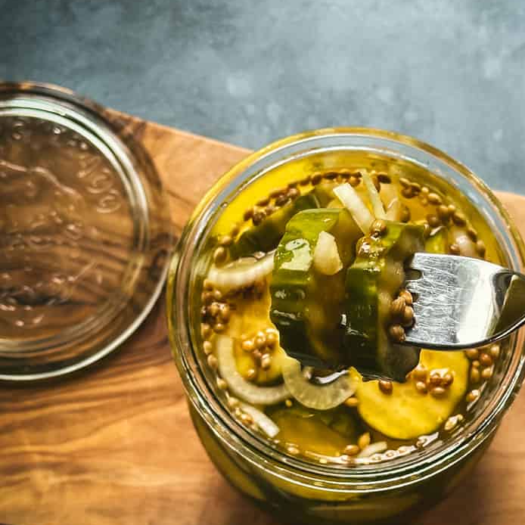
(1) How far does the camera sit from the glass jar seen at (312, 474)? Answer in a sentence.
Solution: Relative to the camera, the glass jar seen at (312, 474) sits at a depth of 43.2cm.
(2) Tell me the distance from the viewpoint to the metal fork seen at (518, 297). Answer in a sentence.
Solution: The metal fork seen at (518, 297) has a depth from the camera of 42.1cm.
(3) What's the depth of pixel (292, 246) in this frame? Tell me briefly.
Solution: Pixel (292, 246) sits 39.3cm from the camera.
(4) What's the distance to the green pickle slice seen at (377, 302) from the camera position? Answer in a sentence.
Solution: The distance from the camera to the green pickle slice seen at (377, 302) comes out to 39.4cm.
